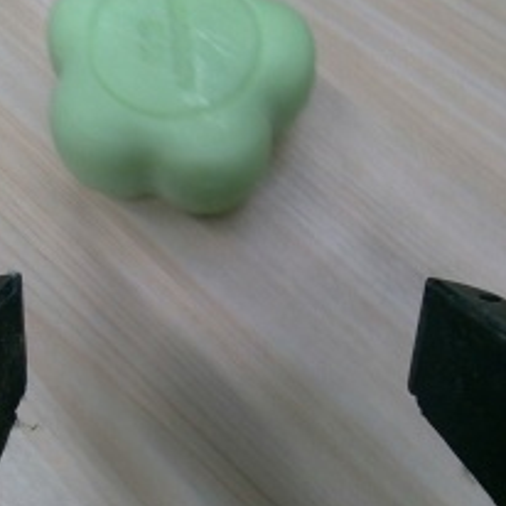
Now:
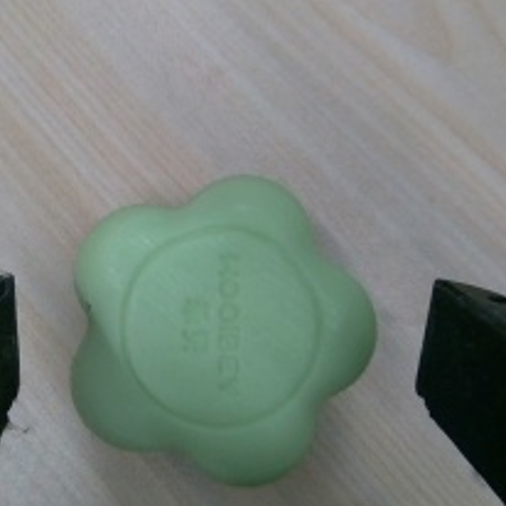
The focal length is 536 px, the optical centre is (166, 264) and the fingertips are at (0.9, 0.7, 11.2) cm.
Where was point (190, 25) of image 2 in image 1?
out of view
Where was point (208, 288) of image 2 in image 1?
[160, 11]
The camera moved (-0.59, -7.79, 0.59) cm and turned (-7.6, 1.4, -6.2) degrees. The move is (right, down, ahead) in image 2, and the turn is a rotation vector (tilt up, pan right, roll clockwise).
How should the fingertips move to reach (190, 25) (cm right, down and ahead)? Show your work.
In image 1: out of view, so can't triangulate
Depth ≈ 14.8 cm
Right of the camera = (x - centre x) × depth / focal length = (190 - 166) × 14.8 / 536 = 0.7 cm
Down from the camera = (y - centre y) × depth / focal length = (25 - 264) × 14.8 / 536 = -6.6 cm
Offset = (right, down, depth) - fingertips = (0.7, -6.6, 14.8) - (0.9, 0.7, 11.2) = (-0.2, -7.3, 3.6) cm
Between the fingers? no
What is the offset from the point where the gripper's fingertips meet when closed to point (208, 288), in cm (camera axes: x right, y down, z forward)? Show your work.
In image 1: (160, 11)
Lens distortion: small
Without the rotation = (160, 11) rotated by (7.6, -1.4, 6.2) degrees = (179, -82)
Disparity in y = -82 - 288 = -370 px
Pixels from centre = -82 - 264 = -346 px
Depth = (focal length × move down - pixels from centre × move ahead) / disparity = (536 × (-7.79) - (-346) × 0.59) / (-370) = (-4175.44 - (-204.14)) / (-370) = -3971.3 / (-370) = 10.7 cm
Right of the camera = (x - centre x) × depth / focal length = (208 - 166) × 10.7 / 536 = 0.8 cm
Down from the camera = (y - centre y) × depth / focal length = (288 - 264) × 10.7 / 536 = 0.5 cm
Offset = (right, down, depth) - fingertips = (0.8, 0.5, 10.7) - (0.9, 0.7, 11.2) = (-0.1, -0.2, -0.5) cm
Between the fingers? yes
